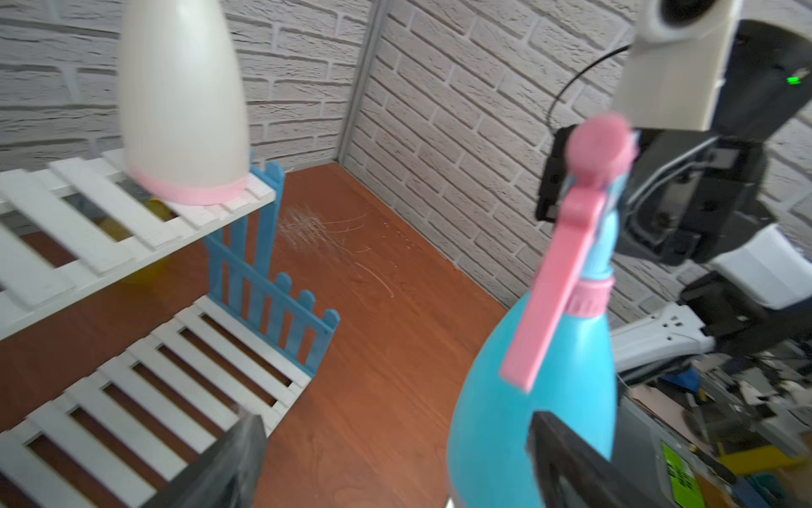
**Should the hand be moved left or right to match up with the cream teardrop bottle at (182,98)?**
I'm going with left.

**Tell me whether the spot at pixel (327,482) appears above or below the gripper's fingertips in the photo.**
In the photo, the spot at pixel (327,482) is below the gripper's fingertips.

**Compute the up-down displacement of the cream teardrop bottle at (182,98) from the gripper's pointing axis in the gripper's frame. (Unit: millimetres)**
Just 94 mm up.

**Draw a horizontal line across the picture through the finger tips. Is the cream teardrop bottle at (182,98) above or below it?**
The cream teardrop bottle at (182,98) appears above the finger tips in the picture.

